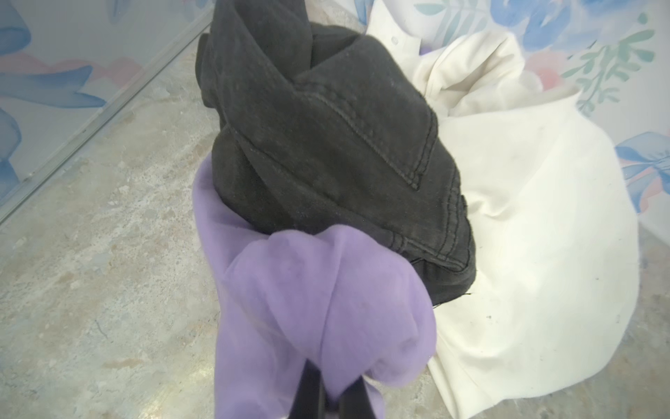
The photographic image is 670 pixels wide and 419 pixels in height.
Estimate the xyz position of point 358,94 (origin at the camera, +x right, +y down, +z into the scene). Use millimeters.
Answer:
(12, -57, 127)

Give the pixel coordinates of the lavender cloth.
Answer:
[308, 301]

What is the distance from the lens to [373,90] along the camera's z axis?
13.1 cm

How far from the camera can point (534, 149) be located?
18.6cm

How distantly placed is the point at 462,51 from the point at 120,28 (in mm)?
387

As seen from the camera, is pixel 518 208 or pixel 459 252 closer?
pixel 459 252

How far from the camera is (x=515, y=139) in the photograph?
0.19 meters

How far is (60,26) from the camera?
0.22 meters

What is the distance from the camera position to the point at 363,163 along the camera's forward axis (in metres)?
0.13

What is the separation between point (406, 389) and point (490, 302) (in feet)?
0.41

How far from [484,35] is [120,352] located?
46.2cm

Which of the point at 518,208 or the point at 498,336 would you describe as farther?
the point at 498,336

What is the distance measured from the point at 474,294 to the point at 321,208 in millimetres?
201

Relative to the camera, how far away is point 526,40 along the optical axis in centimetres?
32.5

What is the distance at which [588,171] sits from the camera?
283 mm

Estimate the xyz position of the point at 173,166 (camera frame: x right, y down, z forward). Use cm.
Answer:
(-17.3, -4.2, 24.6)

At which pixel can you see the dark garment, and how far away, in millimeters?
(326,137), 125 millimeters

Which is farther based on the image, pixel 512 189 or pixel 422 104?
pixel 512 189

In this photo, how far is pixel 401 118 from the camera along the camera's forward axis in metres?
0.14
